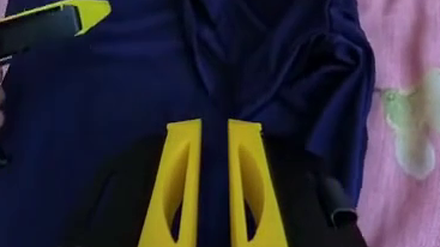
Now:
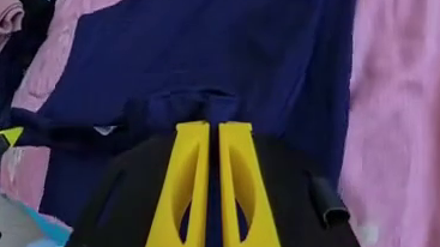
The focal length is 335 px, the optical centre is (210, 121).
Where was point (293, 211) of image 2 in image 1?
on the gripper
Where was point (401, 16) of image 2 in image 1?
out of view
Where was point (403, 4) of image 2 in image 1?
out of view
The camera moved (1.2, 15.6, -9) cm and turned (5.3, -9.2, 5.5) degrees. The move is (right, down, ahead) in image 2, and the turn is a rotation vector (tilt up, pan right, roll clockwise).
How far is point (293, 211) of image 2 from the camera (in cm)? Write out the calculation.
In image 1: it moves with the camera, so can't triangulate
Depth by eye ≈ 8.2 cm
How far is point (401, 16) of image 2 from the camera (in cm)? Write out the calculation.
In image 1: out of view, so can't triangulate
Depth by eye ≈ 19.7 cm
